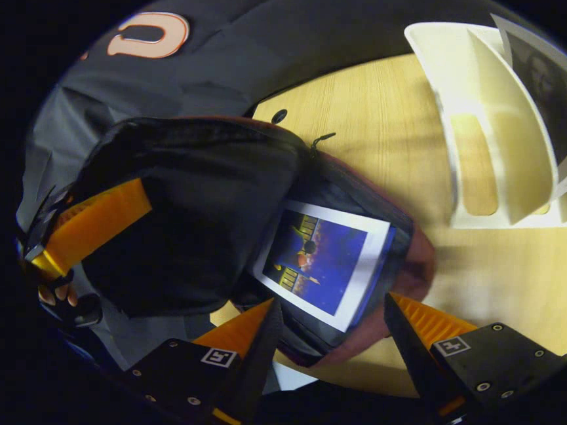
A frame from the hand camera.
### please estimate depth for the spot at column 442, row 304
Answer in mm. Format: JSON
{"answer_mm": 196}

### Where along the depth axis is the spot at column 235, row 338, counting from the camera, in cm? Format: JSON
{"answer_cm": 9.2}

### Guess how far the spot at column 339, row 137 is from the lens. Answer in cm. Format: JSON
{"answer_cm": 36.1}

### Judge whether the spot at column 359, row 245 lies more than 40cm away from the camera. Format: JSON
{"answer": false}

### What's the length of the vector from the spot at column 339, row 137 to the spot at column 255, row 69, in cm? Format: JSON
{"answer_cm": 30.7}

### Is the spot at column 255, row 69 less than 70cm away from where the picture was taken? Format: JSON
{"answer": true}

